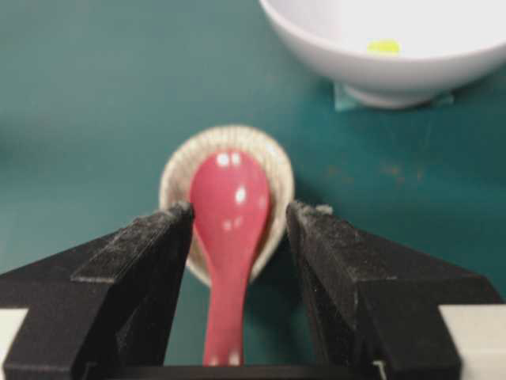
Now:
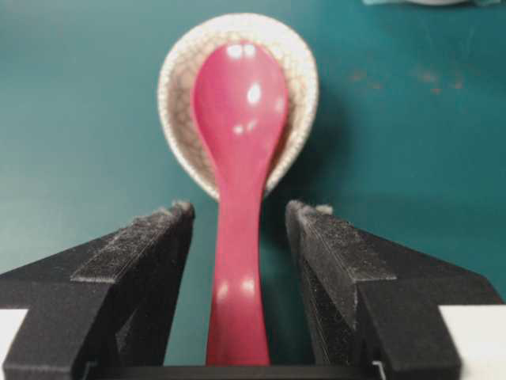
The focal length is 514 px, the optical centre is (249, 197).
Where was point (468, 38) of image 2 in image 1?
[424, 135]
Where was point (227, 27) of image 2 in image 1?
[216, 139]
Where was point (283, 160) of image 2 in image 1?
[266, 248]
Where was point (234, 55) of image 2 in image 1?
[223, 162]
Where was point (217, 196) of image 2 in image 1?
[209, 283]
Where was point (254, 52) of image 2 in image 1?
[239, 159]
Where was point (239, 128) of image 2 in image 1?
[228, 224]
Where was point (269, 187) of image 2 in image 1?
[253, 273]
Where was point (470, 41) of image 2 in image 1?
[426, 137]
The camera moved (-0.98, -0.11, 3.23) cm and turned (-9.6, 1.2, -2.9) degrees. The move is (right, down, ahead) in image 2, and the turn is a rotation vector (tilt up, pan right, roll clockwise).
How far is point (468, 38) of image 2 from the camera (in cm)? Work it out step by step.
In image 1: (424, 135)
Lens distortion: small
Without the rotation = (424, 135) rotated by (9.6, -1.2, 2.9) degrees = (423, 55)
Parallax in x = 423 - 468 = -45 px
Pixels from centre = 423 - 249 = 174 px
Depth = (focal length × move right - pixels from centre × move ahead) / parallax = (514 × (-0.98) - 174 × 3.23) / (-45) = (-503.72 - 562.02) / (-45) = -1065.74 / (-45) = 23.7 cm
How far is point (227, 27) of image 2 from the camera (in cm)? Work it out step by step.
In image 1: (216, 139)
Lens distortion: small
Without the rotation = (216, 139) rotated by (9.6, -1.2, 2.9) degrees = (209, 47)
Parallax in y = 47 - 27 = 20 px
Pixels from centre = 47 - 197 = -150 px
Depth = (focal length × move down - pixels from centre × move ahead) / parallax = (514 × (-0.11) - (-150) × 3.23) / 20 = (-56.54 - (-484.5)) / 20 = 427.96 / 20 = 21.4 cm
